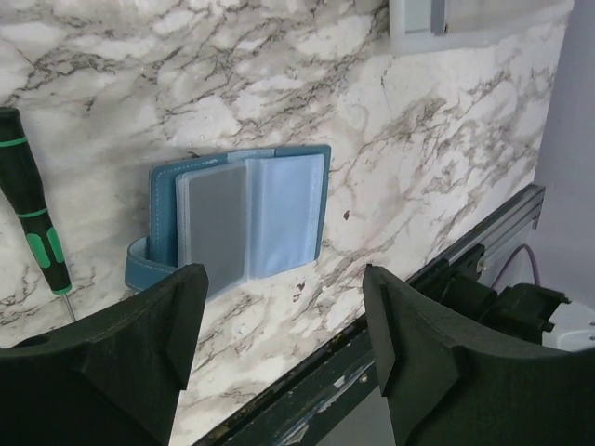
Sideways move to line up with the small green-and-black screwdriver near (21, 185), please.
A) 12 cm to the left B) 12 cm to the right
A
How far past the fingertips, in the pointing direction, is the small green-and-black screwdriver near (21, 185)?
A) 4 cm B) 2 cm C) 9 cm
A
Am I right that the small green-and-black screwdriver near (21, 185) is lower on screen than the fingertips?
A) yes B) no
B
